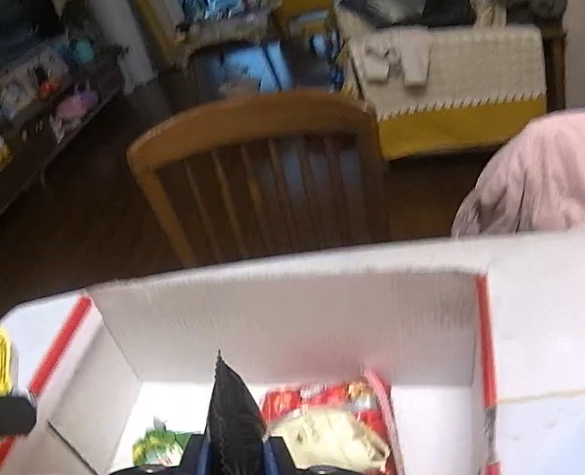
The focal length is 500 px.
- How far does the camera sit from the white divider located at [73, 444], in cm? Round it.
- 30 centimetres
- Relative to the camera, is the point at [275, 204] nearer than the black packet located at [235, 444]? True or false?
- false
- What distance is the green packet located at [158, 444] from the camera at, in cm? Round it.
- 31 centimetres
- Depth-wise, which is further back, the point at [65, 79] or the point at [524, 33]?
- the point at [65, 79]
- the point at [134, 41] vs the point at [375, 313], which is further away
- the point at [134, 41]
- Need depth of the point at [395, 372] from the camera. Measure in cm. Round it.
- 34 centimetres
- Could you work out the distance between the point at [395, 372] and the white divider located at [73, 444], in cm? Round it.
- 23 centimetres
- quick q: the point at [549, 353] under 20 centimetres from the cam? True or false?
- false
